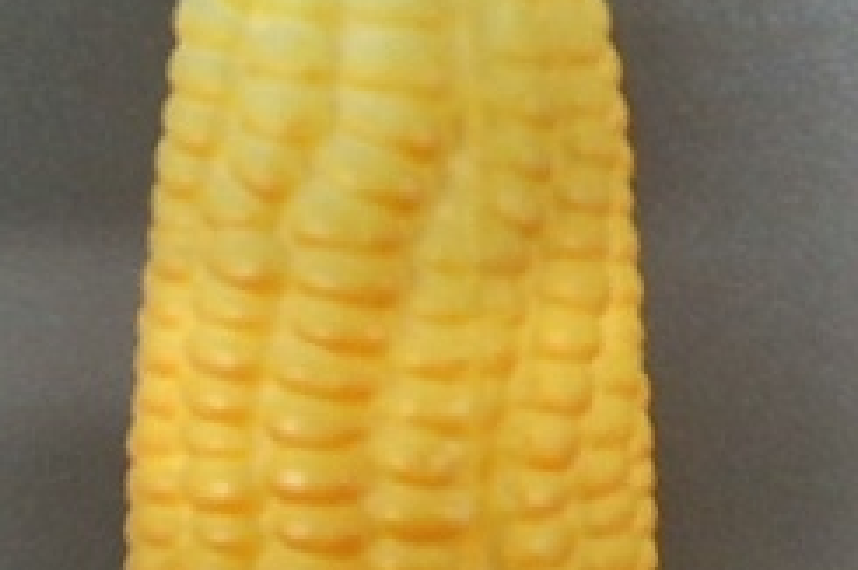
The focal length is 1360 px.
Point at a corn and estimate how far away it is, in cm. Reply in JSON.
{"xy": [397, 291], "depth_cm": 10.0}
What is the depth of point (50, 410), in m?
0.143
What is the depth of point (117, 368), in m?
0.142
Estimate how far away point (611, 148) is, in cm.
10.9
